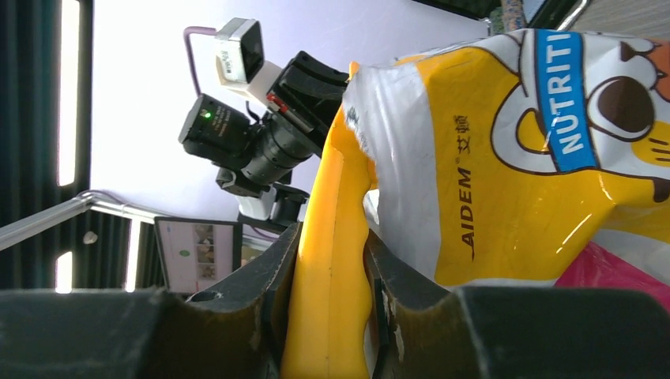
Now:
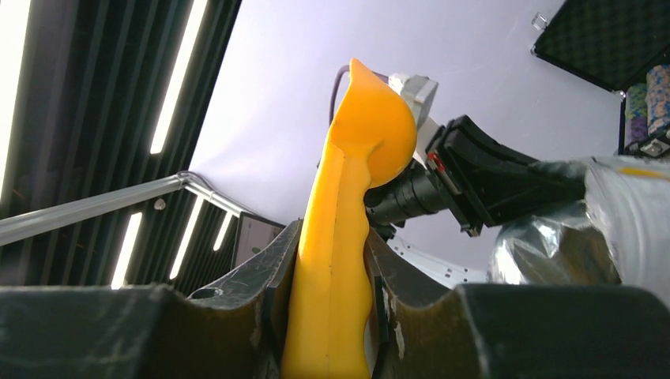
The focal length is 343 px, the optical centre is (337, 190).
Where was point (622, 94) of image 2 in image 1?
[487, 20]
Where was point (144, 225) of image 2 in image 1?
[78, 261]
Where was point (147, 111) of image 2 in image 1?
[42, 140]
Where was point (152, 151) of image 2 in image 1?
[61, 183]
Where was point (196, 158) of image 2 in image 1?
[95, 175]
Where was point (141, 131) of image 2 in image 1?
[42, 161]
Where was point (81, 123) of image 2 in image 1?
out of view
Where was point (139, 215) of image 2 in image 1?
[69, 254]
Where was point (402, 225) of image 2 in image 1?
[288, 181]
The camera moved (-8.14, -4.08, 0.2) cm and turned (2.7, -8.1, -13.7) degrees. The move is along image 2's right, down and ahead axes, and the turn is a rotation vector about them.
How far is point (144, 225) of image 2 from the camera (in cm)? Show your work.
Same point in image 1: (78, 261)
Lens distortion: small
Without the rotation = (78, 261) rotated by (-2.7, 8.1, 13.7) degrees = (135, 218)
Parallax in x = 135 − 144 = -9 px, too small to triangulate
Depth ≈ 267.8 cm
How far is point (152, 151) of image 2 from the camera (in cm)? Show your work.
Same point in image 1: (61, 183)
Lens distortion: small
Without the rotation = (61, 183) rotated by (-2.7, 8.1, 13.7) degrees = (140, 145)
Parallax in x = 140 − 152 = -12 px
Pixels from centre = 140 − 337 = -197 px
Depth = (focal length × move right − pixels from centre × move ahead) / parallax = (343 × (-8.14) − (-197) × 0.2) / (-12) = (-2792.02 − (-39.4)) / (-12) = -2752.62 / (-12) = 229.4 cm
